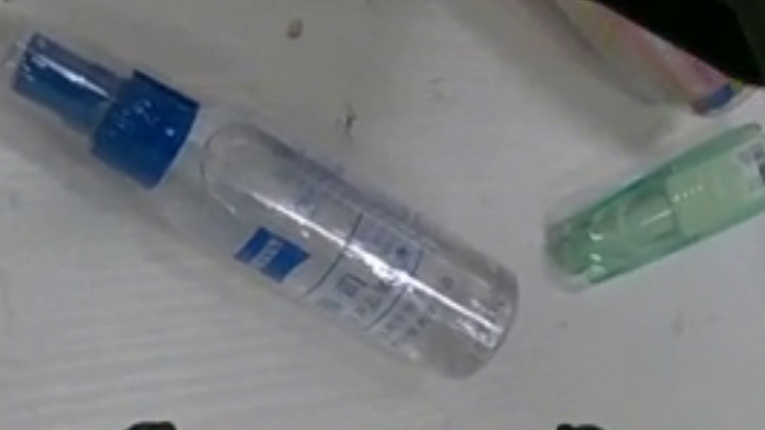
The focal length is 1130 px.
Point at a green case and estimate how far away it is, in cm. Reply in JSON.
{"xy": [668, 203], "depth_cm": 32.8}
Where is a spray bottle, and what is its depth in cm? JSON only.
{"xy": [267, 209], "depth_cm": 25.3}
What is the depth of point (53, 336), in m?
0.255
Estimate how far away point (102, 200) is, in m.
0.263
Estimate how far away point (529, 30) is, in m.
0.324
